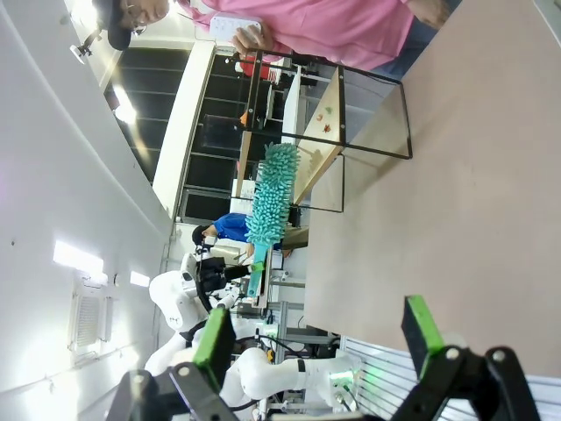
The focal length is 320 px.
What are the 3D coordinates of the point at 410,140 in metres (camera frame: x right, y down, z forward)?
(0.264, -0.151, 0.565)

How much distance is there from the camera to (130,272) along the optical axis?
3.778 m

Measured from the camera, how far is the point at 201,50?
14.567 ft

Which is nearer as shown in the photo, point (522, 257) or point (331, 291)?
point (522, 257)

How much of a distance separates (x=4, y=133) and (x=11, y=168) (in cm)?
24.0

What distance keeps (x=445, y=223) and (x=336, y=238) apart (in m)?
0.550

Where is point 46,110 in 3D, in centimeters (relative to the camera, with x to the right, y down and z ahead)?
(-158.1, -74.8, 171.9)

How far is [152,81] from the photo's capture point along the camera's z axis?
169.59 inches

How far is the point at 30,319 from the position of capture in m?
1.751

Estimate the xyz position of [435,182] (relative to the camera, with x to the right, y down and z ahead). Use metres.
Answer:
(0.262, -0.059, 0.473)

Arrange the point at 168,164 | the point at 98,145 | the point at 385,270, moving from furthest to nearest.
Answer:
1. the point at 168,164
2. the point at 98,145
3. the point at 385,270

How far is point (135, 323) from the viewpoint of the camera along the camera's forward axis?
401.0cm

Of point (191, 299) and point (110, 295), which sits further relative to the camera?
point (110, 295)

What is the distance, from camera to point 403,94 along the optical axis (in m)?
0.600

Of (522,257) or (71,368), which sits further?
(71,368)

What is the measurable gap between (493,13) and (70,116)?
2.621 metres

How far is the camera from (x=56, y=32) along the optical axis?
1527mm

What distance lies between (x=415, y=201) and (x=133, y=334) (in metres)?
4.369

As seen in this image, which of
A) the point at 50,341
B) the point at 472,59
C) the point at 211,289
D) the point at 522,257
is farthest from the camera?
the point at 50,341

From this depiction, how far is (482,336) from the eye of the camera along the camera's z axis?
311mm

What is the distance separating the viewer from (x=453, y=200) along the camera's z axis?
0.418 m

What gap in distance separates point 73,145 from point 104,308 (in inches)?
71.30

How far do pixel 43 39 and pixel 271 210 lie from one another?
1988 millimetres
